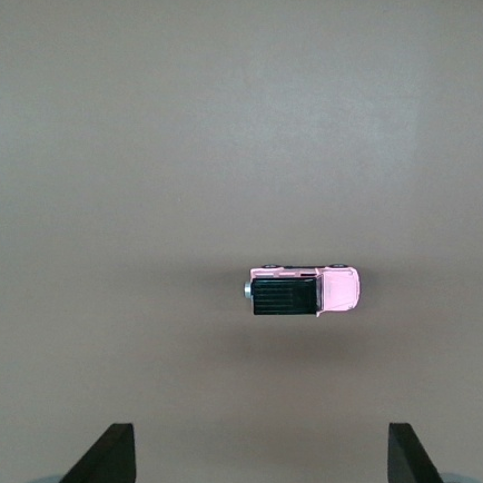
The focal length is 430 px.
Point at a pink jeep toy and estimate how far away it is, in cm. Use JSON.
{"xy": [279, 291], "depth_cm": 46.8}
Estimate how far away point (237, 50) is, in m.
0.475
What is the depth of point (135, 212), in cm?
51.3
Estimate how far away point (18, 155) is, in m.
0.507
